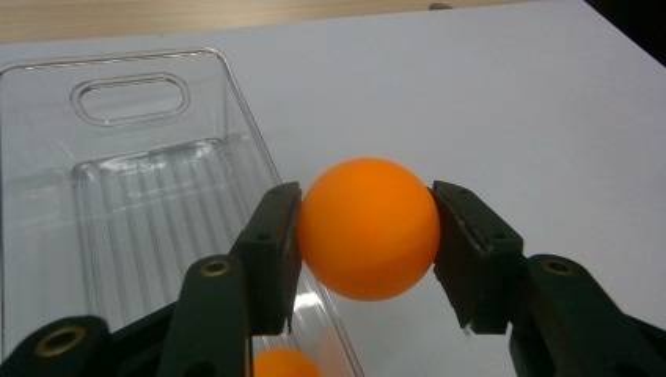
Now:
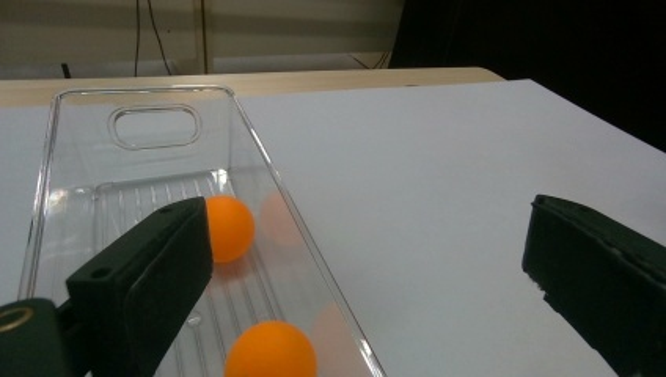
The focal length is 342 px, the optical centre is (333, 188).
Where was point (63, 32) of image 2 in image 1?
out of view
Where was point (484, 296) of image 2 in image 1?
hidden
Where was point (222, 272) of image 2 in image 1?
hidden
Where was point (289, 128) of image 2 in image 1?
[294, 75]
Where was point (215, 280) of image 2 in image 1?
hidden
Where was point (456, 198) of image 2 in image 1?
[478, 171]
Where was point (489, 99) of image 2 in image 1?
[528, 29]
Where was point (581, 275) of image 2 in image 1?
on the gripper
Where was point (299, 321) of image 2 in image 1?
[306, 330]
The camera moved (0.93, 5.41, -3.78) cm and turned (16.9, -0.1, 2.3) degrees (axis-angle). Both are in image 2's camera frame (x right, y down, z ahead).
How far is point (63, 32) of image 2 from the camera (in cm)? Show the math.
Same point in image 1: out of view, so can't triangulate
Estimated depth ~ 112.1 cm
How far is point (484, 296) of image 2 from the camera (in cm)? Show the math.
Same point in image 1: hidden, so can't triangulate
Estimated depth ~ 23.5 cm
